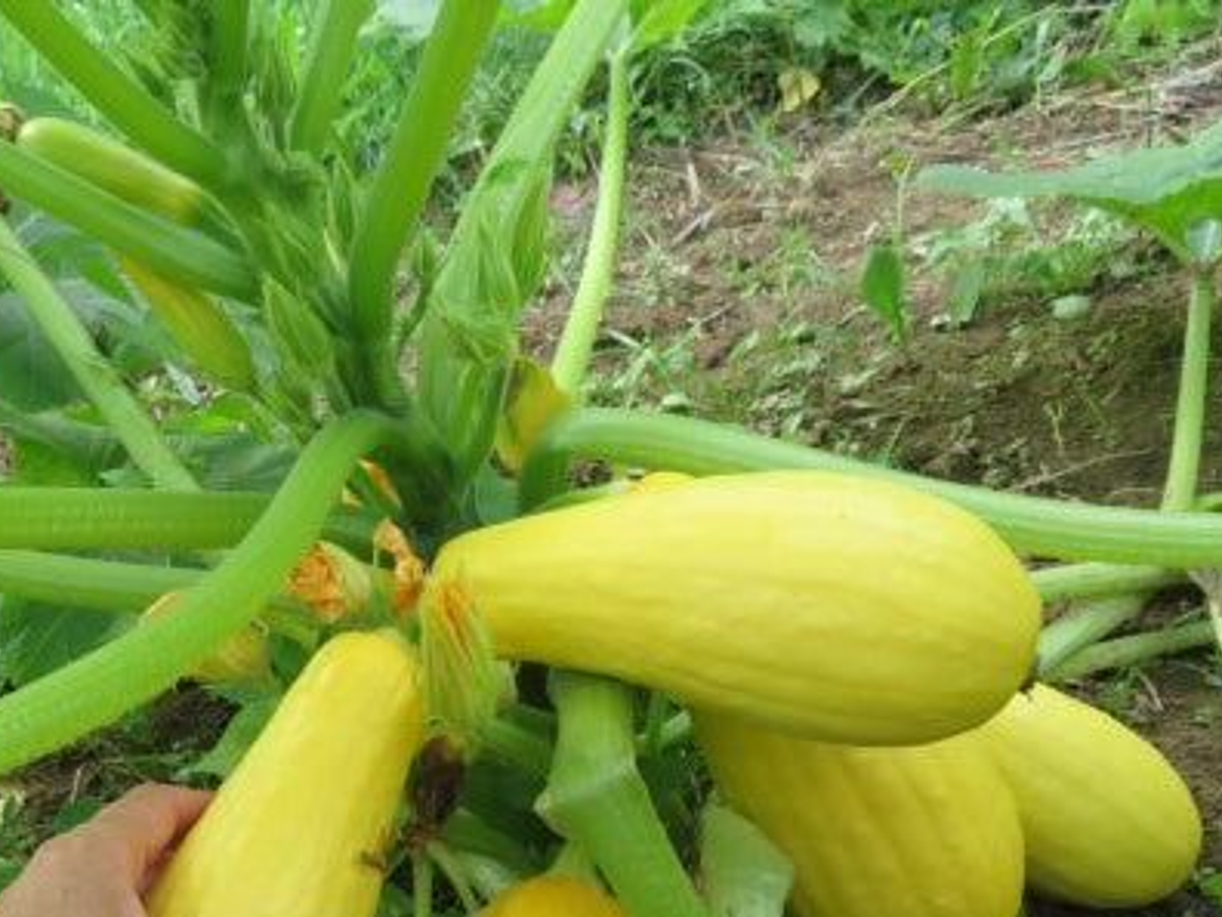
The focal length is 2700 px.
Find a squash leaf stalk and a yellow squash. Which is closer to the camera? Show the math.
Squash leaf stalk: at (597, 239), depth ≈ 120.8 cm
Yellow squash: at (766, 603), depth ≈ 88.1 cm
Comparison: 88.1 < 120.8
Closer: yellow squash
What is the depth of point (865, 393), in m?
1.361
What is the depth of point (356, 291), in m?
0.964
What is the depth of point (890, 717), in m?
0.885
